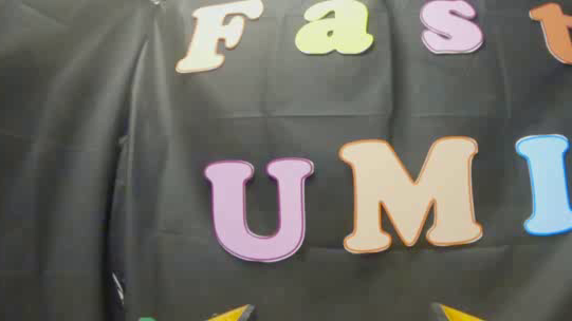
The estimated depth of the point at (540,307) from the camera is 24.8 in.
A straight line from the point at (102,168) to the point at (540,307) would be 53.0 in long.
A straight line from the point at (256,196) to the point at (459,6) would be 35.1 in long.
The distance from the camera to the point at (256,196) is 35.5 in.
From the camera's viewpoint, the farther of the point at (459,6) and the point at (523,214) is the point at (459,6).
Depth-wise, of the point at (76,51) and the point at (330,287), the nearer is the point at (330,287).
